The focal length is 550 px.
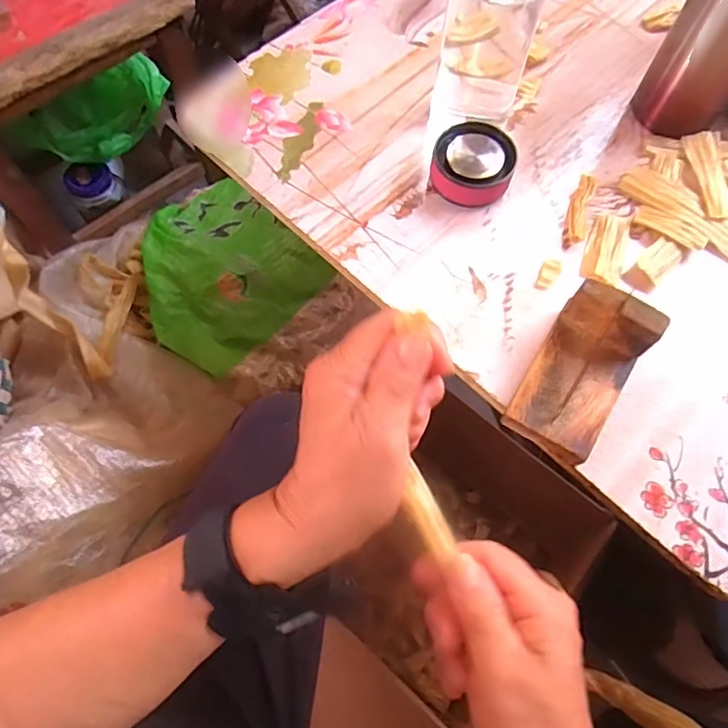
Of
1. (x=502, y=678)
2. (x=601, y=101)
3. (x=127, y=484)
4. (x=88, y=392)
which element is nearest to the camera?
(x=502, y=678)

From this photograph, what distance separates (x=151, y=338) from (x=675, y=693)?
803 millimetres

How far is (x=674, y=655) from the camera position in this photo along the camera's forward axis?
661 mm

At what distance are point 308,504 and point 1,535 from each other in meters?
0.419

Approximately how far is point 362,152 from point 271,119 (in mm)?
91

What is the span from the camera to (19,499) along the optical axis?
528 millimetres

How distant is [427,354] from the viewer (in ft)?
0.809

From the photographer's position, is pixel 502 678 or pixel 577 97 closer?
pixel 502 678

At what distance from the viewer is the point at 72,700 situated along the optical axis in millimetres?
241

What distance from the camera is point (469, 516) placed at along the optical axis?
2.552 feet

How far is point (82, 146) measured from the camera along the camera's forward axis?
2.716 ft

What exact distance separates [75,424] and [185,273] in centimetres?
23.1

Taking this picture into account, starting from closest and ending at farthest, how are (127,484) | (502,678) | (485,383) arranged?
1. (502,678)
2. (485,383)
3. (127,484)

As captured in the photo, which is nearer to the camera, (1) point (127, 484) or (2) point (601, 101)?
(2) point (601, 101)

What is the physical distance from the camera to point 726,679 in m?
0.638

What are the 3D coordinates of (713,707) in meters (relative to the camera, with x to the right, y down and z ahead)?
(0.423, 0.416, 0.668)

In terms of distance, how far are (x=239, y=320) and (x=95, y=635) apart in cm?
52.4

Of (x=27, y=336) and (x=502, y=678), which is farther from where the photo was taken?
(x=27, y=336)

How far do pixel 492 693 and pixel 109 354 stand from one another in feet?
2.089

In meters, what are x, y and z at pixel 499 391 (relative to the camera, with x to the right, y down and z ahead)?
(0.099, 0.020, 0.403)

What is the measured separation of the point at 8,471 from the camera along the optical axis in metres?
0.531

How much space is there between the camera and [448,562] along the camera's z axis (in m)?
0.270

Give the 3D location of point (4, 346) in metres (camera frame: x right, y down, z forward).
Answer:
(-0.508, -0.025, 0.780)
